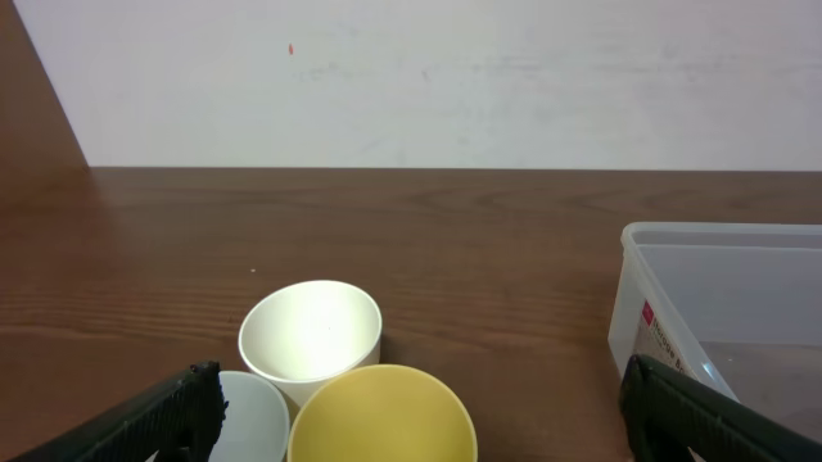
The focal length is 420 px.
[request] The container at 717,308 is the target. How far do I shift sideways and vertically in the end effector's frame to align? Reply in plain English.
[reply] Move 22.5 centimetres to the right and 11.4 centimetres down.
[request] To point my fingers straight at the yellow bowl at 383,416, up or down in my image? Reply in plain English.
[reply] Needs to go down.
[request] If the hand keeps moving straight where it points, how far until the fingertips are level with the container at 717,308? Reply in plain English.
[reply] The container at 717,308: 18.0 centimetres.
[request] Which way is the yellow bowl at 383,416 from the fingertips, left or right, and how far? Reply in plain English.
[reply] 1.5 centimetres to the left or so.
